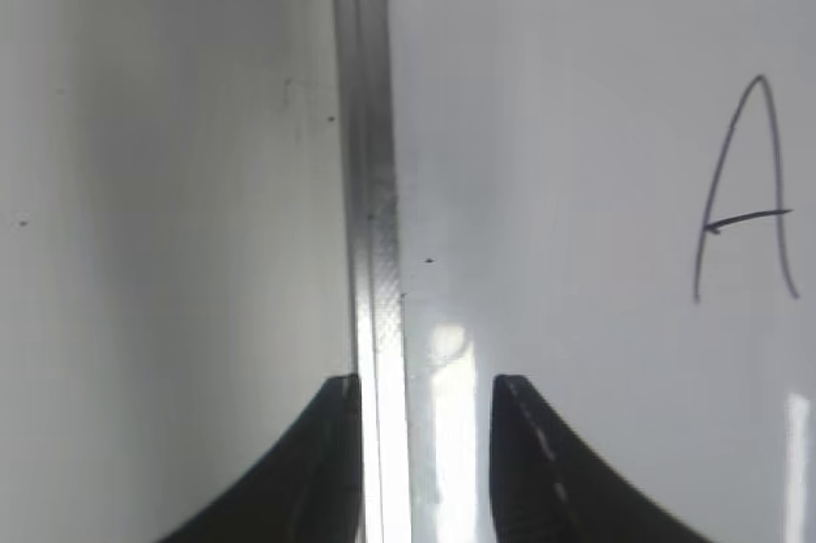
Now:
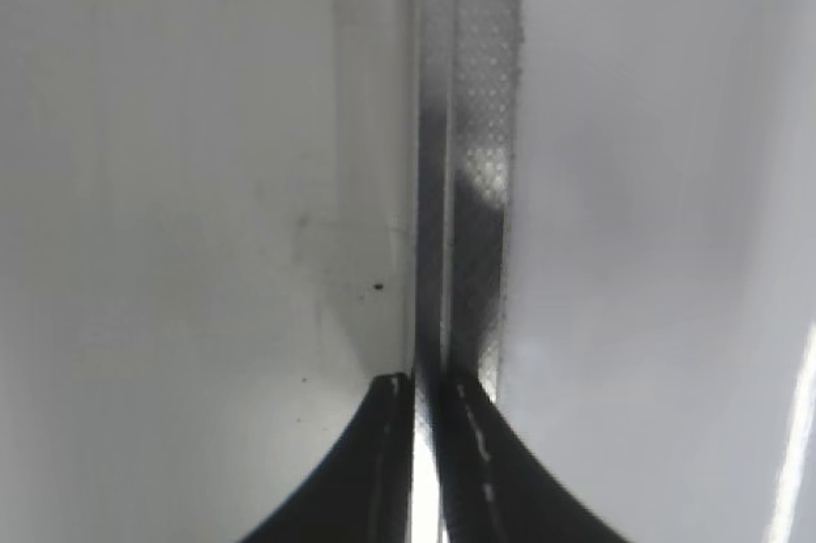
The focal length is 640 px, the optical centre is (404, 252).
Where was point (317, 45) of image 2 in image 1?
[312, 1]
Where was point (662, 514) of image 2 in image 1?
[504, 257]
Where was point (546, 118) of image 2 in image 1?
[419, 33]
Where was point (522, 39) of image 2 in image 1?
out of view
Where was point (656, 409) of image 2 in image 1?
[491, 189]
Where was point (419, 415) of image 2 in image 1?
[366, 186]
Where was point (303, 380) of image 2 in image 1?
[306, 173]
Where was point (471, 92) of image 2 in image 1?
[383, 20]
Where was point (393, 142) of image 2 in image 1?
[348, 46]
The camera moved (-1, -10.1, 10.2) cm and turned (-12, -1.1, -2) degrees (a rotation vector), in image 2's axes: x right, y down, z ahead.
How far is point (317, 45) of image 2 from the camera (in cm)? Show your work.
Match in image 1: (312, 1)
Lens distortion: small
With the camera's turn undone = (312, 1) rotated by (12, 1.1, 2) degrees = (327, -173)
Disparity in y = -173 - 45 = -218 px
Pixels from centre = -173 - 252 = -425 px
Depth = (focal length * move down - pixels from centre * move ahead) / disparity = (640 * (-10.1) - (-425) * 10.2) / (-218) = (-6464 - (-4335)) / (-218) = -2129 / (-218) = 9.8 cm
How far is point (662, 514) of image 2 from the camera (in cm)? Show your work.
Match in image 1: (504, 257)
Lens distortion: small
With the camera's turn undone = (504, 257) rotated by (12, 1.1, 2) degrees = (521, 125)
Disparity in y = 125 - 514 = -389 px
Pixels from centre = 125 - 252 = -127 px
Depth = (focal length * move down - pixels from centre * move ahead) / disparity = (640 * (-10.1) - (-127) * 10.2) / (-389) = (-6464 - (-1295.4)) / (-389) = -5168.6 / (-389) = 13.3 cm
